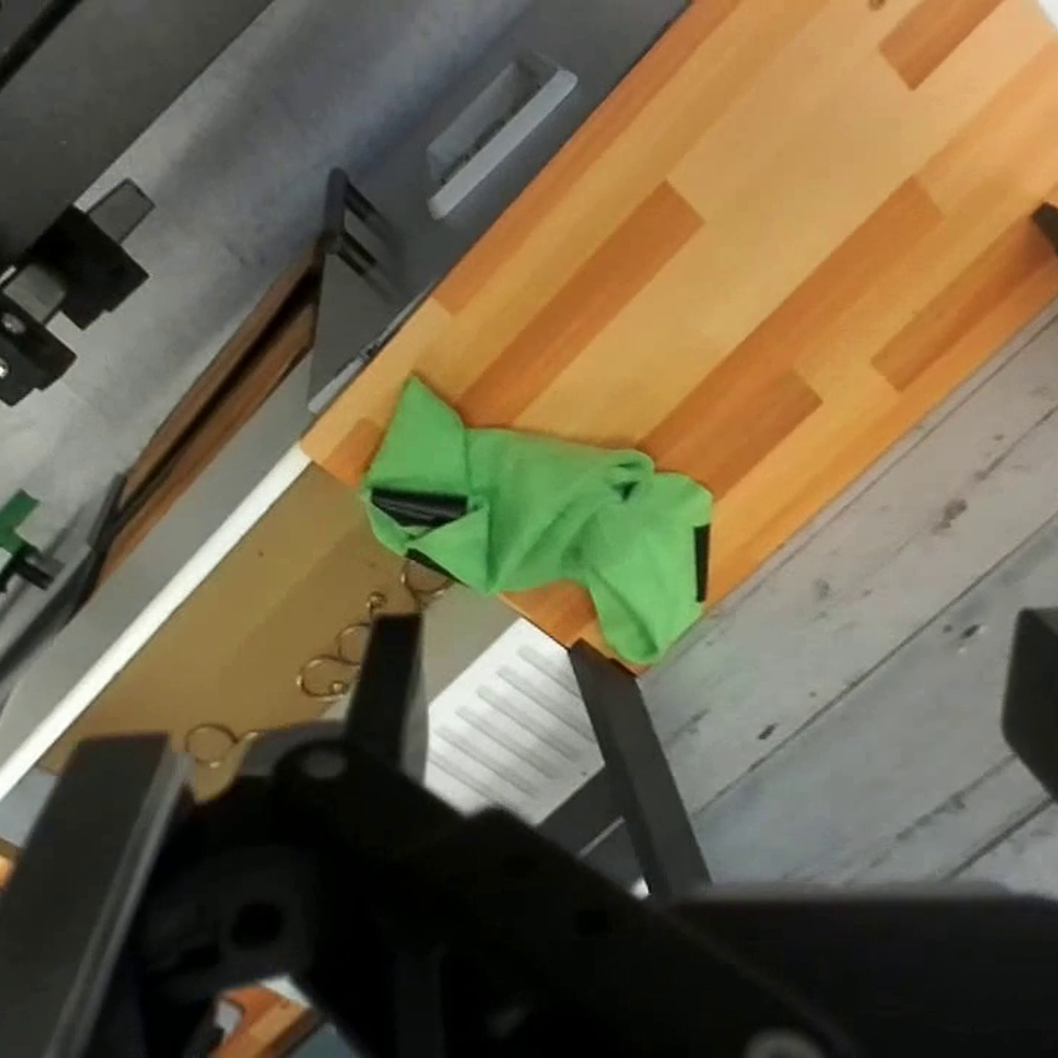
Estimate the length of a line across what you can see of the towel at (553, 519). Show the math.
True span ≈ 18.9 cm
Edge pixels: (383, 438), (705, 592)
Span in pixels = sqrt((705 - 383)^2 + (592 - 438)^2) = 357 px
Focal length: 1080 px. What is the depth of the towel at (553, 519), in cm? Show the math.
Depth = focal length * true span / span in pixels = 1080 * 18.9 / 357 = 57.2 cm
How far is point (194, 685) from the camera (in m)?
0.647
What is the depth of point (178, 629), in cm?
61.8
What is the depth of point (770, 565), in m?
0.588
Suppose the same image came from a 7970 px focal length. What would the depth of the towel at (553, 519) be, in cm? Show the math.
Depth = focal length * true span / span in pixels = 7970 * 18.9 / 357 = 421.9 cm
